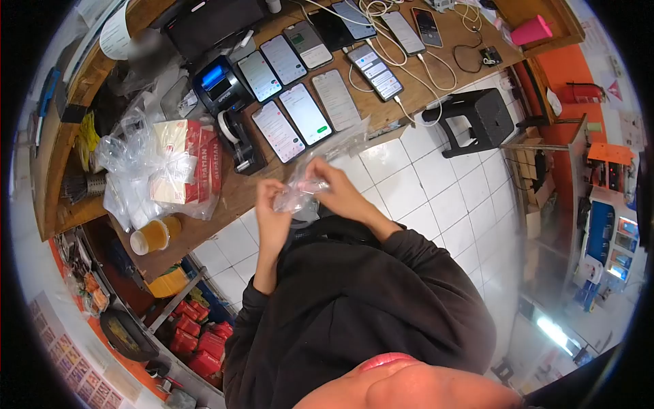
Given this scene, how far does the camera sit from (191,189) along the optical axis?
0.369 meters

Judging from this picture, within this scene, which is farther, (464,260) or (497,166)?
(464,260)

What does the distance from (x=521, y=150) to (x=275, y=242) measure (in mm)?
1983

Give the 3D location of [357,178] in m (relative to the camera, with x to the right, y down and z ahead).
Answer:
(0.159, -0.135, 1.336)

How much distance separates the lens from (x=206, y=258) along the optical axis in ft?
4.655

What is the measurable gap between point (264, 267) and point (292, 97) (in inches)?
15.86

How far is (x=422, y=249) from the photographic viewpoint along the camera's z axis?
1.215ft

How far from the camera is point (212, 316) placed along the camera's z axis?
1387 millimetres

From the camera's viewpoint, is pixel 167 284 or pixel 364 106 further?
pixel 167 284

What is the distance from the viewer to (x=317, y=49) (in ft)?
1.510

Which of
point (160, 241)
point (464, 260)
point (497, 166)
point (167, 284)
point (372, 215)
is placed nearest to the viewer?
point (372, 215)

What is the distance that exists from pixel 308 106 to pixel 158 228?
514mm

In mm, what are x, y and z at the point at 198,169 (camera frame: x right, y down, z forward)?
(-300, -67, 399)

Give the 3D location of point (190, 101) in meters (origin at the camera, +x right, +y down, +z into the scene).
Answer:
(-0.427, -0.296, 0.476)

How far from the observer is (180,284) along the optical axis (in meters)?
1.095

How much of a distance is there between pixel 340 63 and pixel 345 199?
0.387 metres

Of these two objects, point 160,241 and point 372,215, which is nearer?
point 372,215

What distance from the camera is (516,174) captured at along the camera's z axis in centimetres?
137.3

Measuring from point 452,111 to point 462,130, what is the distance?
22.7 cm

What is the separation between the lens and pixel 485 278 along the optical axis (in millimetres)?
1752

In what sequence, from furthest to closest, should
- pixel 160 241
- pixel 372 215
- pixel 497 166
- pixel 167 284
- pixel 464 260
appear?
1. pixel 464 260
2. pixel 497 166
3. pixel 167 284
4. pixel 160 241
5. pixel 372 215

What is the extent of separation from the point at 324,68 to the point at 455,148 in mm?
1125

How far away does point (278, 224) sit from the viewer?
1.111 ft
